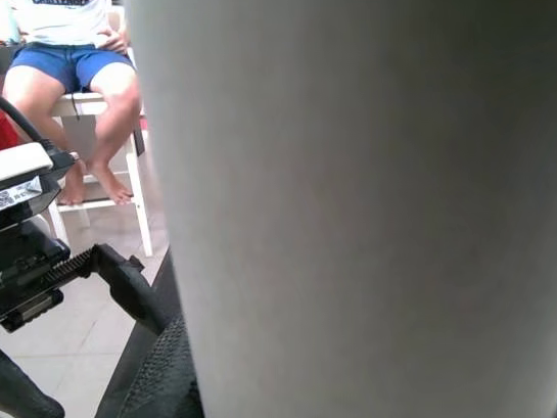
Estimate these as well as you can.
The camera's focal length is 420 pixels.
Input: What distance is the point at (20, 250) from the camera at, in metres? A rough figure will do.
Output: Approximately 0.22 metres
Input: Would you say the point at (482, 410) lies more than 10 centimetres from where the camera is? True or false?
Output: False
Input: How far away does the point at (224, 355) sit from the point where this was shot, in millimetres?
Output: Approximately 59 millimetres
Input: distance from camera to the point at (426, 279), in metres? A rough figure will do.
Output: Approximately 0.05 metres
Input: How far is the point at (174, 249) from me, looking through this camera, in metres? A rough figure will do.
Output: Approximately 0.06 metres
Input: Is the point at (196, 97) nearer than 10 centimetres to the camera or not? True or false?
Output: True
